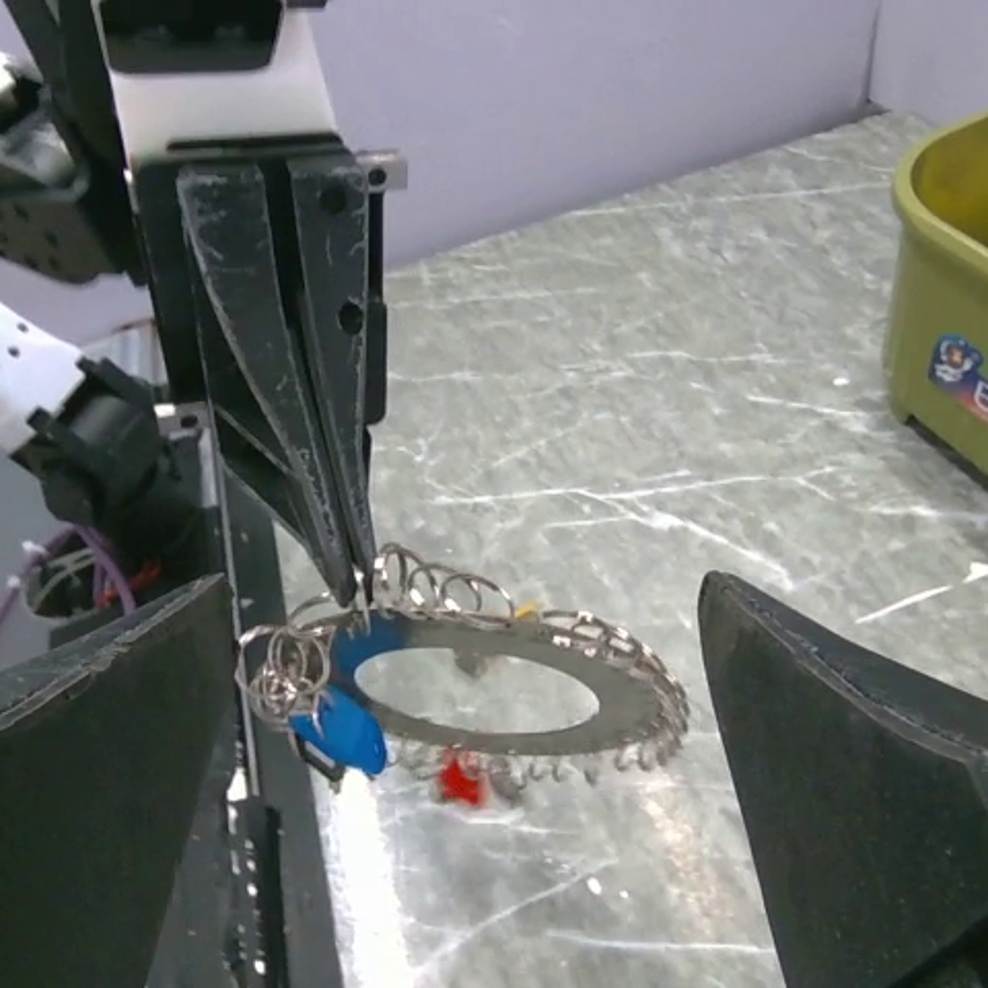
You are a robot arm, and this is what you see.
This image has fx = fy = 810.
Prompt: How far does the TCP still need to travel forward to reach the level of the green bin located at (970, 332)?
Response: 27.6 cm

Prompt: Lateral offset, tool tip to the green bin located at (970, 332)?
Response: Right: 27.0 cm

